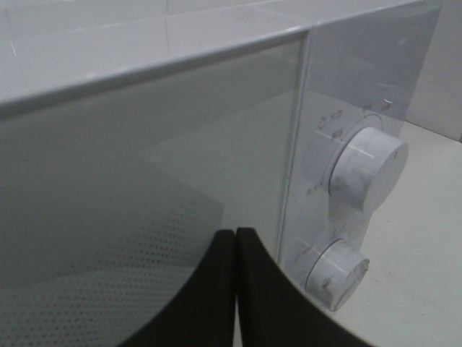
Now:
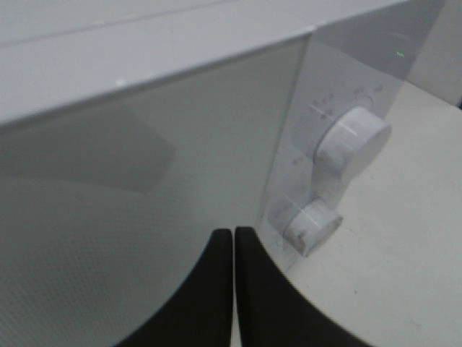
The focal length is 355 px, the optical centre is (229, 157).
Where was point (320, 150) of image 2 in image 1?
[335, 177]
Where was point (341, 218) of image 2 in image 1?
[367, 261]
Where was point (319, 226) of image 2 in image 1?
[344, 272]
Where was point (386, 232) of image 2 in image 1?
[417, 279]
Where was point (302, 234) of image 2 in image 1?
[326, 283]
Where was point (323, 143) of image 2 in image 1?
[337, 169]
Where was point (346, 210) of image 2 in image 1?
[368, 258]
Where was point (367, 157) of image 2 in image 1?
[387, 183]
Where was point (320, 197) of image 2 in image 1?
[340, 239]
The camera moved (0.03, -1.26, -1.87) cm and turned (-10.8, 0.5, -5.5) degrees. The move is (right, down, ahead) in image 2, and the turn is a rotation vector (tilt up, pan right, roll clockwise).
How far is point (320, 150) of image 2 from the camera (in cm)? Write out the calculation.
Match in image 1: (335, 177)
Lens distortion: small
With the camera's turn undone = (335, 177) rotated by (10.8, -0.5, 5.5) degrees = (333, 120)
Parallax in y = 120 - 150 = -30 px
Pixels from centre = 120 - 157 = -37 px
Depth = (focal length · move down - pixels from centre · move ahead) / parallax = (355 · (-1.26) - (-37) · (-1.87)) / (-30) = (-447.3 - 69.19) / (-30) = -516.49 / (-30) = 17.2 cm
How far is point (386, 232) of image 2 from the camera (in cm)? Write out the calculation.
Match in image 1: (417, 279)
Lens distortion: small
With the camera's turn undone = (417, 279) rotated by (10.8, -0.5, 5.5) degrees = (395, 224)
Parallax in x = 395 - 386 = 9 px, too small to triangulate
Depth ≈ 37.2 cm
